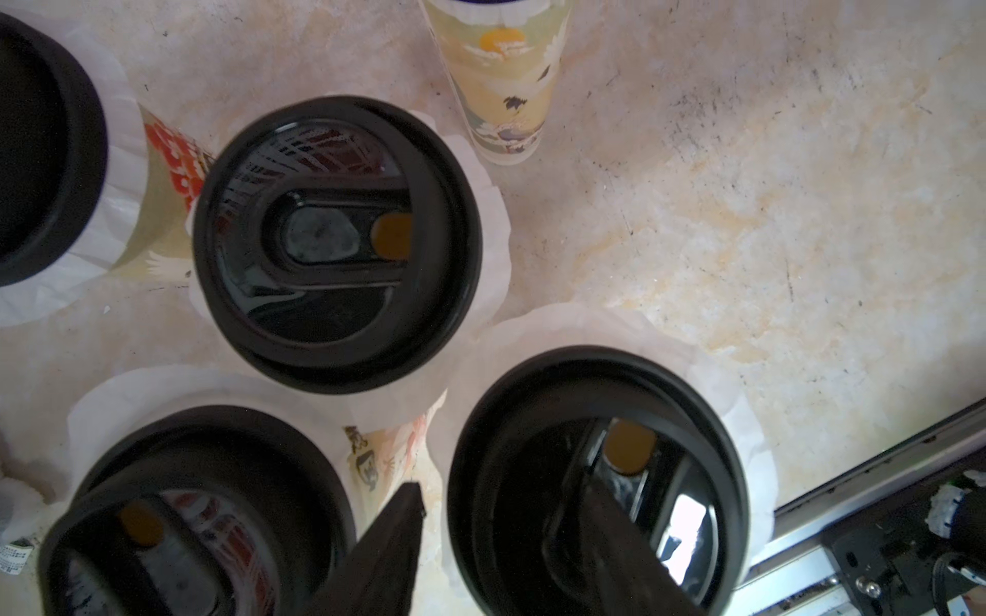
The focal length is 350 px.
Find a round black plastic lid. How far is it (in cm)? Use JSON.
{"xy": [546, 418], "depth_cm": 9.2}
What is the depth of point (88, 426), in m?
0.112
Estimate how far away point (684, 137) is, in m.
0.283
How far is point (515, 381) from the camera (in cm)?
10.2
